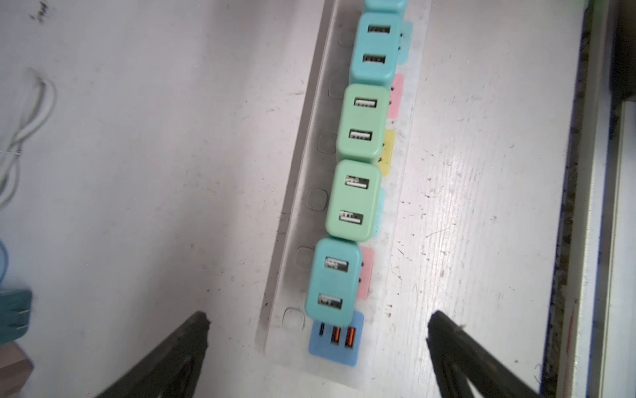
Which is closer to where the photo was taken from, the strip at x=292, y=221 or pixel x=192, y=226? strip at x=292, y=221
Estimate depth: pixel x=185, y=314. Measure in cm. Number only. 20
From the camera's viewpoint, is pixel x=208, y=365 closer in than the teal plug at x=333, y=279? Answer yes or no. No
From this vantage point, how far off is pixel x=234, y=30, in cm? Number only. 23
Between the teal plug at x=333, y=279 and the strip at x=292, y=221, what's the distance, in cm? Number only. 6
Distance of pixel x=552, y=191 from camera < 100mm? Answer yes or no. No
